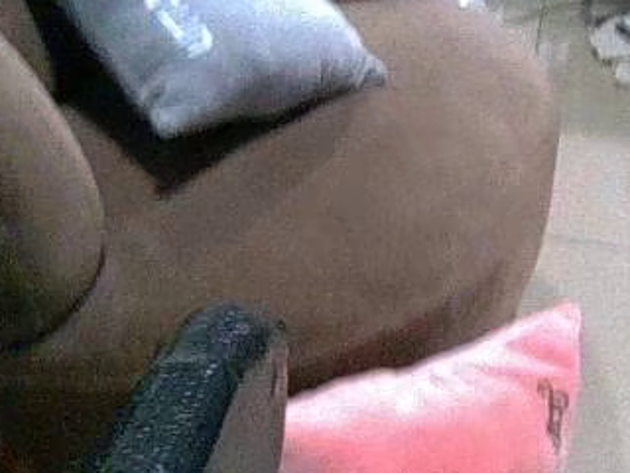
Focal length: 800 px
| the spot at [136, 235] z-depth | 67.9 cm |
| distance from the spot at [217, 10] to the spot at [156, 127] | 11.5 cm |
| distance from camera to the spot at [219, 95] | 66.7 cm |
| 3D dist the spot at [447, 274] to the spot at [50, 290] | 30.8 cm |
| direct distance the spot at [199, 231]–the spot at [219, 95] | 11.1 cm |
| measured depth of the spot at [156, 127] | 65.0 cm |
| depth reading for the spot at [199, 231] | 67.3 cm |
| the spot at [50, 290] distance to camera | 59.9 cm |
